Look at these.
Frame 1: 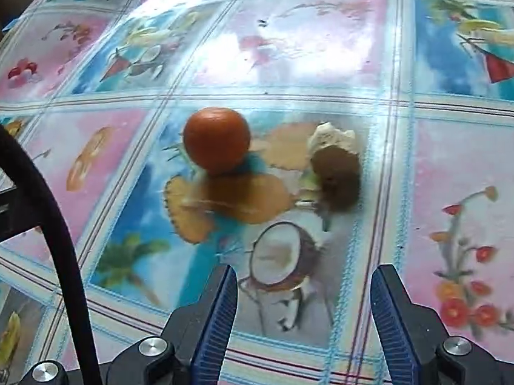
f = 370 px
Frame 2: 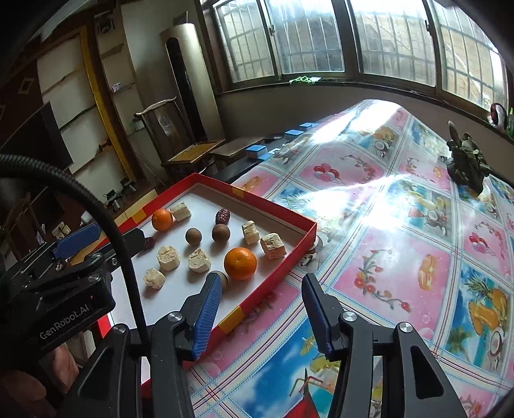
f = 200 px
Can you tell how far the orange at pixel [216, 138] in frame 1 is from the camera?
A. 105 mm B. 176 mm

B

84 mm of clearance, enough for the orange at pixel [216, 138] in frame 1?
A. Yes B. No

A

